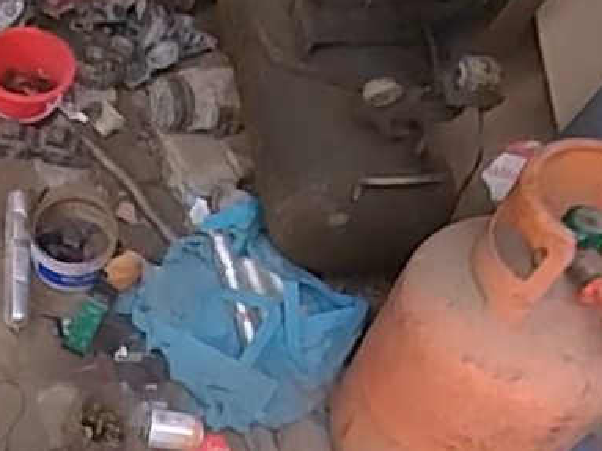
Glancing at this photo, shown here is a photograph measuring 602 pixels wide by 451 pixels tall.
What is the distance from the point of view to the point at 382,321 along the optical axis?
124.1cm

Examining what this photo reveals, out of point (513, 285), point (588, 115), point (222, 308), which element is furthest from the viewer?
point (222, 308)

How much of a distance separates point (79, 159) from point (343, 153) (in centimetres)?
49.0

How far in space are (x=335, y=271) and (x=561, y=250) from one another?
1.873 ft

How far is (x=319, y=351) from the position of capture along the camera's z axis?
1.523 metres

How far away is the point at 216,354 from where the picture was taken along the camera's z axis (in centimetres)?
145.1

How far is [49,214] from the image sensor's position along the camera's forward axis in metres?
1.538

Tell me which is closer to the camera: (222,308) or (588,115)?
(588,115)

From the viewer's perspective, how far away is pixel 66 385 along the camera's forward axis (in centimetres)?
138.2

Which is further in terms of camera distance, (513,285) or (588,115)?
(588,115)

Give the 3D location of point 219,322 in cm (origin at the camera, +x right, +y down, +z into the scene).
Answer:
(-13.7, 16.3, 149.8)

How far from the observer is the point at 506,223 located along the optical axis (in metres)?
1.142

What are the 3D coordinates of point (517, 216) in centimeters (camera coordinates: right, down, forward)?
(23.5, -0.6, 109.9)

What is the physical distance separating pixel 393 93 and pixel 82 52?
2.141 feet

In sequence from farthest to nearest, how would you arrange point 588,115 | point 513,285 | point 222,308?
point 222,308 > point 588,115 > point 513,285

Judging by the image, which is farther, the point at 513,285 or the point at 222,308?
the point at 222,308

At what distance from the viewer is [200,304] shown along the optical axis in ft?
4.943

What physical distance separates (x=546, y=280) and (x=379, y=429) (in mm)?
350

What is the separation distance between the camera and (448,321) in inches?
44.66

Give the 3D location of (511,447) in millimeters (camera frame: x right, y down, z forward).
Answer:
(260, 285, 1197)

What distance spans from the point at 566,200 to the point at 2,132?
95.2 centimetres

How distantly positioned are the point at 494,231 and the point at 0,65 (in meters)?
0.955

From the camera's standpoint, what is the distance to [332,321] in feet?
5.025
